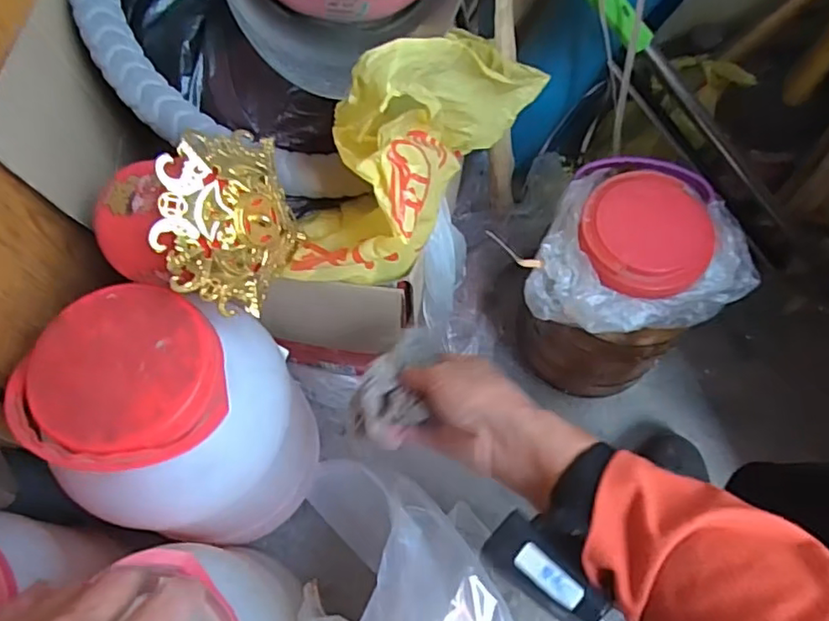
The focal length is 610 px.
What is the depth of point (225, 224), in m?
0.426
